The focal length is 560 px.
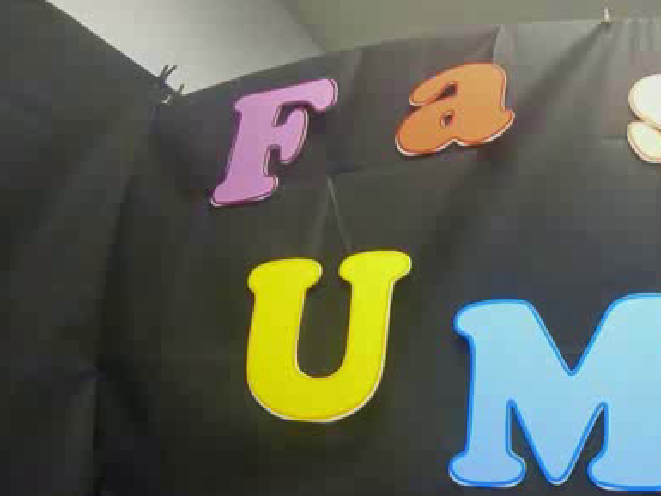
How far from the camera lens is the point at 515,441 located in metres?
0.690

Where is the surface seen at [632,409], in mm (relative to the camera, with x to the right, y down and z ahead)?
(388, 237, 624)

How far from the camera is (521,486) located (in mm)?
662

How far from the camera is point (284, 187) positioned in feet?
3.438

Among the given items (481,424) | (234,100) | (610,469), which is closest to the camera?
(610,469)

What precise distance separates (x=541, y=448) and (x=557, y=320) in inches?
8.16

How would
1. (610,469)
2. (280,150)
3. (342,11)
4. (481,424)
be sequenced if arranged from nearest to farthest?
1. (610,469)
2. (481,424)
3. (280,150)
4. (342,11)

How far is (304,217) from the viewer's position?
0.998 meters

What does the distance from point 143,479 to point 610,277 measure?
94.9cm

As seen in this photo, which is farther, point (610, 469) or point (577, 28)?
point (577, 28)

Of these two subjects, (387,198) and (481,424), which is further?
(387,198)

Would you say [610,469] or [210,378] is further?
[210,378]

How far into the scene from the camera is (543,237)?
779 millimetres

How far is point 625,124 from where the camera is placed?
2.589 feet

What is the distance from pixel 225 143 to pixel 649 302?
2.964ft

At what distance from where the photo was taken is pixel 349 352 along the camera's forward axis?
0.857m

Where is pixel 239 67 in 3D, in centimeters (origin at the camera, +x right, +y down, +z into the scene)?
(-36.3, -68.8, 180.0)

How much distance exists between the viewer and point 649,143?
0.759m

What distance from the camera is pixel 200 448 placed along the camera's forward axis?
948mm

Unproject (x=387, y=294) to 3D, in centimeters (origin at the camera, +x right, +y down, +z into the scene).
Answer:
(8.8, 8.2, 86.4)

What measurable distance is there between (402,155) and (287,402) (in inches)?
19.49

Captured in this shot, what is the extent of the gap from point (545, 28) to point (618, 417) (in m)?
0.805

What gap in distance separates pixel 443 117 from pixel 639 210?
386mm
